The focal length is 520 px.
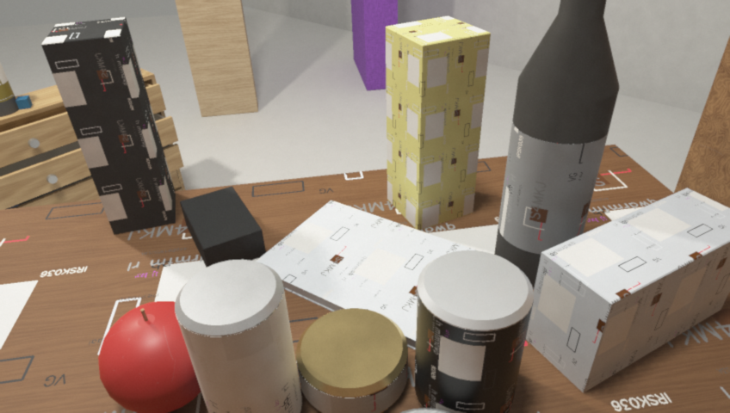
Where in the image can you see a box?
[434, 117]

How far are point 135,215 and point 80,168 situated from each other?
115.2cm

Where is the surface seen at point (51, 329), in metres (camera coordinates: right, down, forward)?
(-0.279, 0.110, 0.462)

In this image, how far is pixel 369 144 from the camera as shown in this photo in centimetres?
239.7

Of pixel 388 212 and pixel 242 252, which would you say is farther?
pixel 388 212

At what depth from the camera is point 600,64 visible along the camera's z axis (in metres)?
0.38

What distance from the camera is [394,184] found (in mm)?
586

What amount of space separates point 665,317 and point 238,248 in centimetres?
37.8

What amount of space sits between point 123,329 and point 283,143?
2.12 meters

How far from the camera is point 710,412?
0.37 meters

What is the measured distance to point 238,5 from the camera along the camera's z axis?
7.993ft

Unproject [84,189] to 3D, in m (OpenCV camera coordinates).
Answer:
(-0.860, -0.052, 1.593)

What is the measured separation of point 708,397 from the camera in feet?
1.26

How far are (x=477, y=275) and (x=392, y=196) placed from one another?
272 mm

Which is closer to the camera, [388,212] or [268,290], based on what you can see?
[268,290]

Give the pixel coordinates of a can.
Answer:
[240,338]

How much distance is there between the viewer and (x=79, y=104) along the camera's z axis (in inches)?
19.45

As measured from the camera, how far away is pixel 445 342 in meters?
0.32

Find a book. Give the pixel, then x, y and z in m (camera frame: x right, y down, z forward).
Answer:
[357, 262], at (-0.007, 0.055, 0.506)
